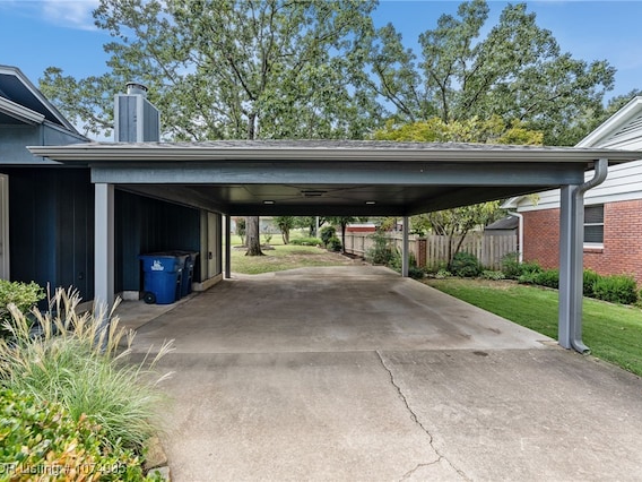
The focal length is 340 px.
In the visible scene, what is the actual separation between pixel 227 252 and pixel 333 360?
8567 mm

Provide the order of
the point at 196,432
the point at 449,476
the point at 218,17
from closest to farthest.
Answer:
the point at 449,476, the point at 196,432, the point at 218,17

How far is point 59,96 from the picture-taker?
16.1 m

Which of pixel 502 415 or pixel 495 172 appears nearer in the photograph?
pixel 502 415

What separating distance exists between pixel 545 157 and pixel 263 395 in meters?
4.37

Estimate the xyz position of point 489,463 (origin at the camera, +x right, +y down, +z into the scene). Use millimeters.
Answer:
(1192, 1571, 2455)

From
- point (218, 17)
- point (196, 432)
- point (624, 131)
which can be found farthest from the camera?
point (218, 17)

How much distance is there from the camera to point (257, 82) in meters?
16.2

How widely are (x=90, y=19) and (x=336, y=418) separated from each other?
759 inches

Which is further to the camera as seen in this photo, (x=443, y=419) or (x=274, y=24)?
(x=274, y=24)

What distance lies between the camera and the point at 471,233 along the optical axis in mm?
12931

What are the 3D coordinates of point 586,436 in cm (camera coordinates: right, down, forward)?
(212, 156, 281)

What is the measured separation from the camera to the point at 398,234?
1658 centimetres

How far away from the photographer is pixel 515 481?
2276 millimetres

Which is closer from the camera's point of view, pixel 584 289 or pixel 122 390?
pixel 122 390

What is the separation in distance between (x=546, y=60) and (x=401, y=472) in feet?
73.6

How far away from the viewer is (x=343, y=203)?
10.5 meters

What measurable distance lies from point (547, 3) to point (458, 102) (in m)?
5.20

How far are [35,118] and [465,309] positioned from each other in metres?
8.19

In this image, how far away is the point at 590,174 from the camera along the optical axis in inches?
250

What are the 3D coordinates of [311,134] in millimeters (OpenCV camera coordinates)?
(-465, -5011, 16072)

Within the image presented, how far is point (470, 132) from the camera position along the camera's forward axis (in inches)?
468

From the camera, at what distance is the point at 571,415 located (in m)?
3.11
